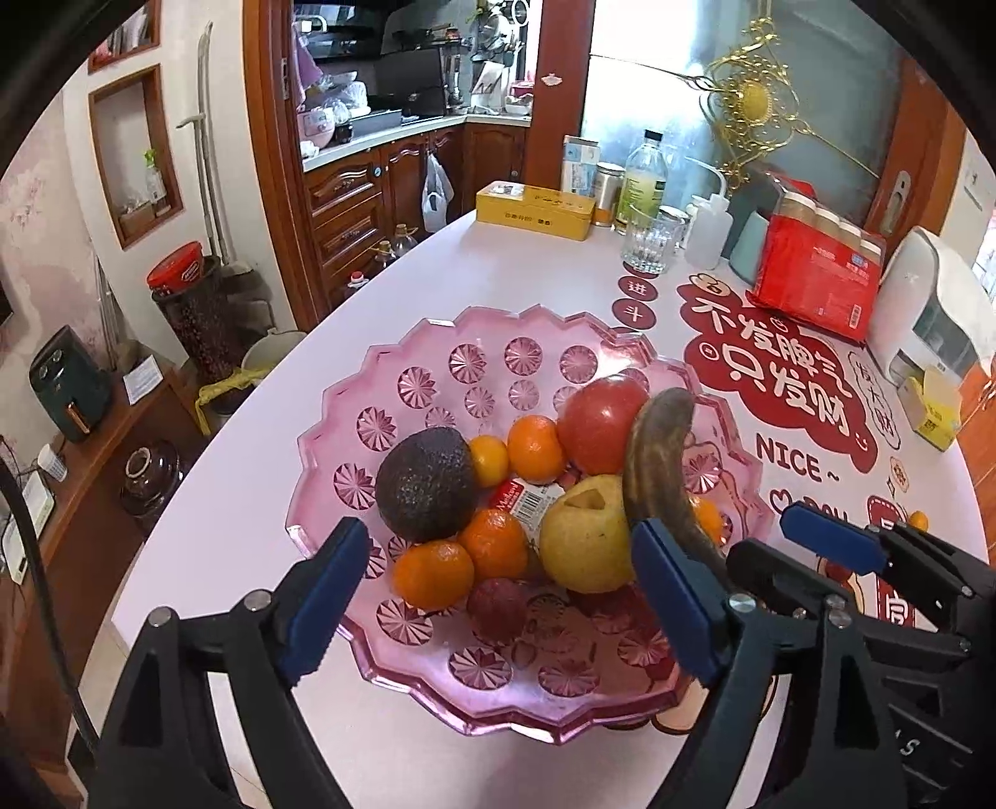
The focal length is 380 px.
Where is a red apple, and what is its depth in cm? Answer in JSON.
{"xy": [596, 419], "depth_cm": 21.6}
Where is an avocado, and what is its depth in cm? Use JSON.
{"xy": [427, 490], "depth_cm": 18.6}
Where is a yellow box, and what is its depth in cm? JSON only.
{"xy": [551, 211], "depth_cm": 52.1}
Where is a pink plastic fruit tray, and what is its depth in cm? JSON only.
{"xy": [589, 661], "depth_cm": 16.0}
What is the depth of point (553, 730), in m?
0.113
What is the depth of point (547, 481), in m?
0.243
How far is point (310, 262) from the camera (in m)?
1.073
